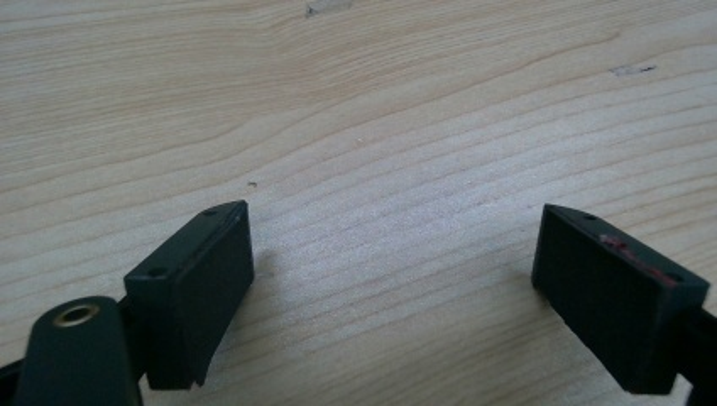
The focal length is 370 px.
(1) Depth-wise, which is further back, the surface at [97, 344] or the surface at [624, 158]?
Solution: The surface at [624, 158].
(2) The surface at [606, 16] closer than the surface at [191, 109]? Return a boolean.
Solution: False
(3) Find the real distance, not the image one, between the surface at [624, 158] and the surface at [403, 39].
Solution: 0.095 m.
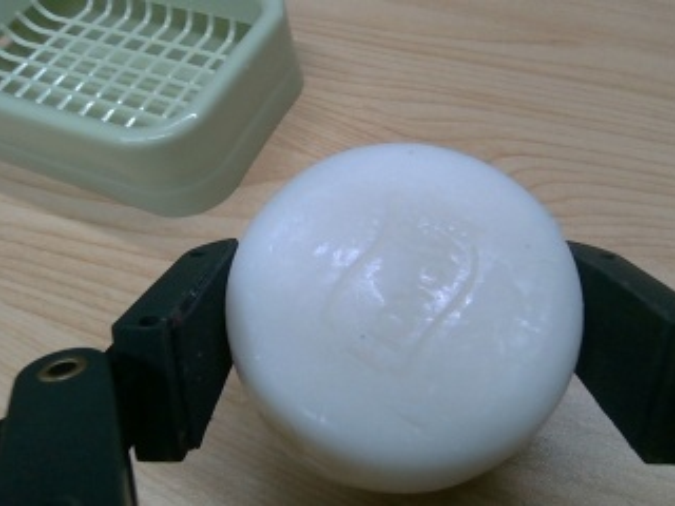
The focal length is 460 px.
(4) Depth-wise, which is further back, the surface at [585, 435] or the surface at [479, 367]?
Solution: The surface at [585, 435].
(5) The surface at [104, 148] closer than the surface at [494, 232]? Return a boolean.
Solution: False
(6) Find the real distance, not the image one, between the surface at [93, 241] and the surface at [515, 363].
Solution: 0.138 m.
